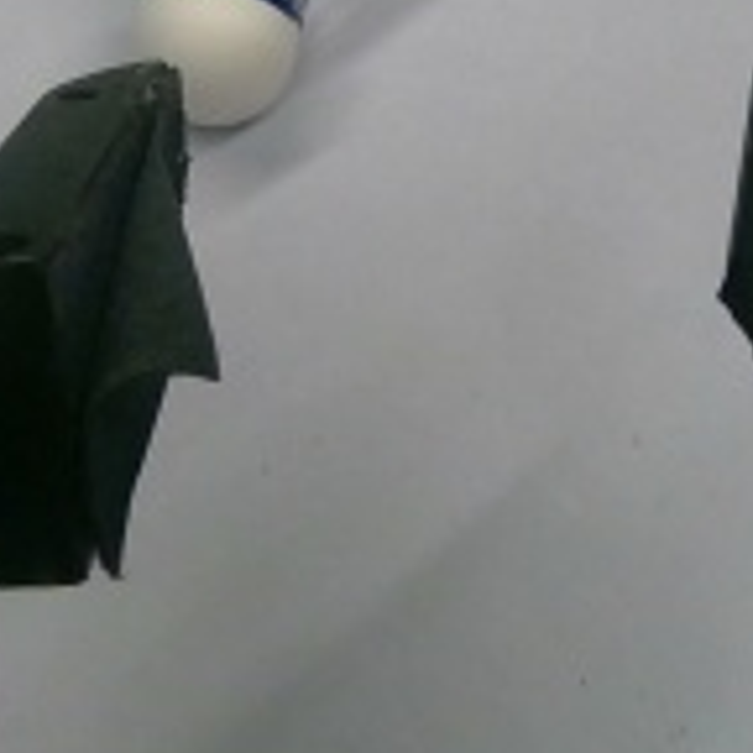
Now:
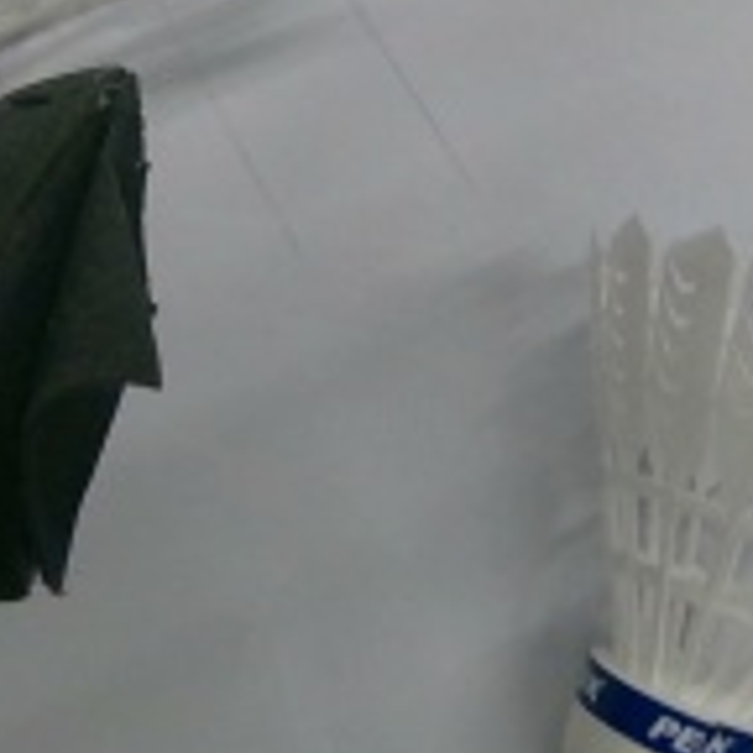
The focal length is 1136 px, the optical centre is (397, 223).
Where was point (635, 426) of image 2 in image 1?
out of view
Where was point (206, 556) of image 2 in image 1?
out of view
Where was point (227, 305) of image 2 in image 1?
out of view
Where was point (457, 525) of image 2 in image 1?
out of view
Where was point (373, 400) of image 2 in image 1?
out of view
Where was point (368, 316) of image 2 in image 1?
out of view
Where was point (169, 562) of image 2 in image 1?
out of view
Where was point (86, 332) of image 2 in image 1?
on the gripper
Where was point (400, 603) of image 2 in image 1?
out of view
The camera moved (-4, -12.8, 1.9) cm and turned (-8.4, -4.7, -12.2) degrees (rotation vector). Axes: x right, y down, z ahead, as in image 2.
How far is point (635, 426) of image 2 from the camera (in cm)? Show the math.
Match in image 1: out of view, so can't triangulate
Depth by eye ≈ 14.5 cm
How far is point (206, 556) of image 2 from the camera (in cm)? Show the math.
Match in image 1: out of view, so can't triangulate
Depth by eye ≈ 16.5 cm
